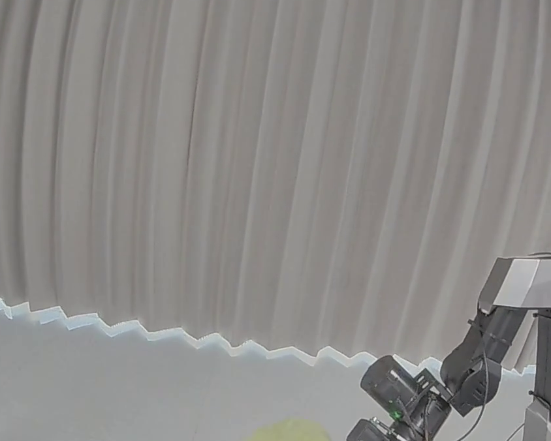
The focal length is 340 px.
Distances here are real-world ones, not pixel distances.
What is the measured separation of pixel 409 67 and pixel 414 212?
60.6 cm

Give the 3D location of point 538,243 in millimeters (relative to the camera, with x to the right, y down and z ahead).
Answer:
(1234, 58, 1335)

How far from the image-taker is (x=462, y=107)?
131.3cm

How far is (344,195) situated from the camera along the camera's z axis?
1.401 m

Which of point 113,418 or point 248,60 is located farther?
point 248,60

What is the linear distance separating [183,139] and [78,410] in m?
1.142

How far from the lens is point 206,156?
1.408 m

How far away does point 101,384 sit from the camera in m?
1.121

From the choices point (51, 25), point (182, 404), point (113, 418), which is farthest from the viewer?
point (51, 25)

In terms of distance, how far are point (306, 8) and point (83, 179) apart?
121.4 cm

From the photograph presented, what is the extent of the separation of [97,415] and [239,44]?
151.3 cm

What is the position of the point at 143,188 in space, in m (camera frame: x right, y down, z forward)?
(-0.583, -0.154, 1.462)

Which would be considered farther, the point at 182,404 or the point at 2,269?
the point at 2,269

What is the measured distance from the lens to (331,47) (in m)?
1.322

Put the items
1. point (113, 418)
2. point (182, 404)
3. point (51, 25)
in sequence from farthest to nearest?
point (51, 25)
point (182, 404)
point (113, 418)

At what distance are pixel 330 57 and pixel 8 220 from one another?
166.7cm

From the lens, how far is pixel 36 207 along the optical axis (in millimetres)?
1446

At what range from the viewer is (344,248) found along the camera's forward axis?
4.755ft

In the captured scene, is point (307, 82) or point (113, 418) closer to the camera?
point (113, 418)

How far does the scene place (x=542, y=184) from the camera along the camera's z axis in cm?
130.2

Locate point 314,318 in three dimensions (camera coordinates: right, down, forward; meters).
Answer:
(0.184, 0.449, 1.512)

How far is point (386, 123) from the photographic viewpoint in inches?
53.57

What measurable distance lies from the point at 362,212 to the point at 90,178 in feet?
4.051
